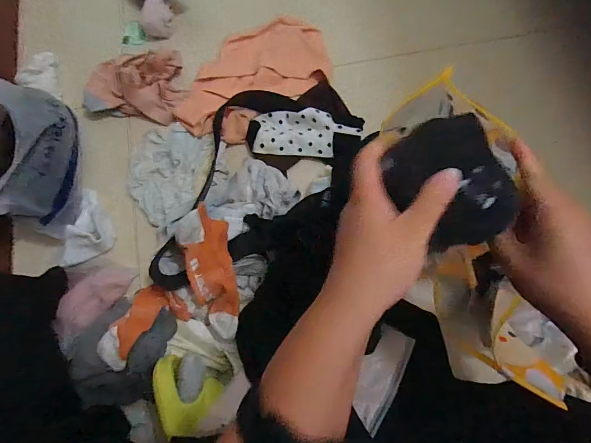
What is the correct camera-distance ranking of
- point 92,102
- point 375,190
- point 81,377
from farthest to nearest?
point 92,102, point 81,377, point 375,190

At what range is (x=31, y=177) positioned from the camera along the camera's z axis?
413 millimetres

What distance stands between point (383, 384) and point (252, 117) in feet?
1.35

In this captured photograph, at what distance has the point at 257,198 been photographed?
19.27 inches

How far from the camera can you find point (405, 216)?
23.3cm

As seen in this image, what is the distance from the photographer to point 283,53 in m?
0.58

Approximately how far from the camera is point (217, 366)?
44.7 centimetres

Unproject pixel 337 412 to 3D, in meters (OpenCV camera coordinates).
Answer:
(0.024, 0.114, 0.217)

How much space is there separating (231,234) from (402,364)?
0.26 metres

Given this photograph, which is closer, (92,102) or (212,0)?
(92,102)

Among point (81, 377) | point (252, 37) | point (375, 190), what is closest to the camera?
point (375, 190)

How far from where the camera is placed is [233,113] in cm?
52.5

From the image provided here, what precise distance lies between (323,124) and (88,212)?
36.8cm

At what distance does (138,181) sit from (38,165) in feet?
0.42

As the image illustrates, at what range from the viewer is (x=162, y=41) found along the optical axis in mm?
574

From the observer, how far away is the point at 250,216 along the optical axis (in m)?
0.48

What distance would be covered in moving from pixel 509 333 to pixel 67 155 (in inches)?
22.73

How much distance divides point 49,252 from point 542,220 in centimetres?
57.1

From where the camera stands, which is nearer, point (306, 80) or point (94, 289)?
point (94, 289)

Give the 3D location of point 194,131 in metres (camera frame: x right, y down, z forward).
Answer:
(-0.157, -0.139, 0.526)

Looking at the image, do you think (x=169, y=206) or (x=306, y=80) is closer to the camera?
(x=169, y=206)

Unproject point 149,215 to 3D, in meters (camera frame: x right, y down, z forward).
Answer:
(-0.214, -0.008, 0.500)

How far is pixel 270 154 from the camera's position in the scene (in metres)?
0.54
